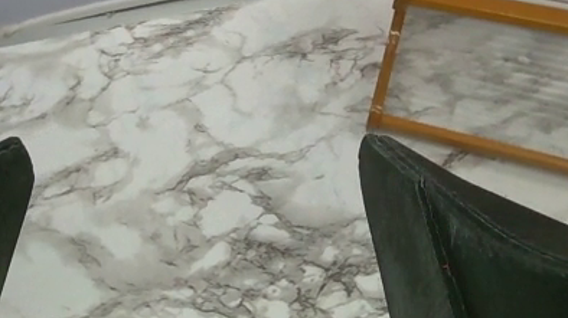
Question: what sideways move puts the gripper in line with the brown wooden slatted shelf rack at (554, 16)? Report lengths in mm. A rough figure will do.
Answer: right by 257 millimetres

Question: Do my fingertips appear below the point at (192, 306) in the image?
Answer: no

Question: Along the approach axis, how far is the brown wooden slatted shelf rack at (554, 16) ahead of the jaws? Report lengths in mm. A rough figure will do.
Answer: 219 millimetres

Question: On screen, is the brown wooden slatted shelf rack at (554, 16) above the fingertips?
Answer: yes

